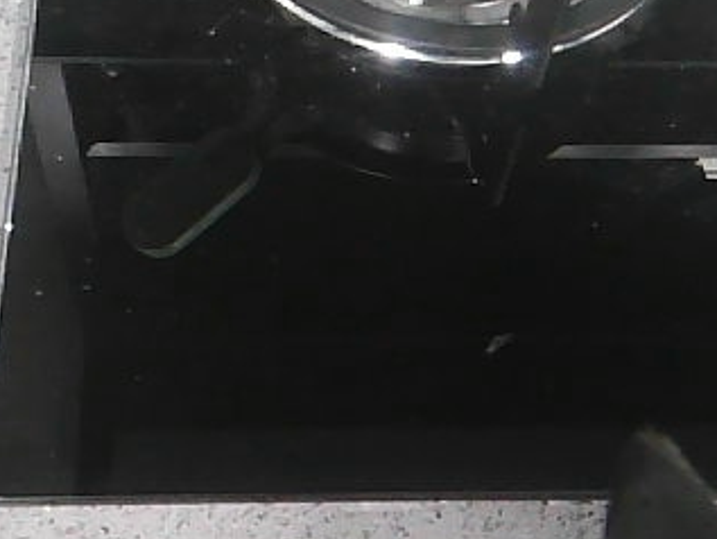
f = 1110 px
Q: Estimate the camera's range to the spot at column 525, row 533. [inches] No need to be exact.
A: 12 inches
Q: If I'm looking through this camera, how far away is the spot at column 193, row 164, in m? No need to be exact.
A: 0.35 meters
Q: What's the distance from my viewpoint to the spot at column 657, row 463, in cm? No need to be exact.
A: 11 centimeters
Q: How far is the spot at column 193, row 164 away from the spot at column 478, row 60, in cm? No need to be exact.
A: 10 centimeters
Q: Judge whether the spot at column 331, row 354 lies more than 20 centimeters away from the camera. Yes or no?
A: yes
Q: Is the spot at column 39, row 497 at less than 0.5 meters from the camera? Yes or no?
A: yes
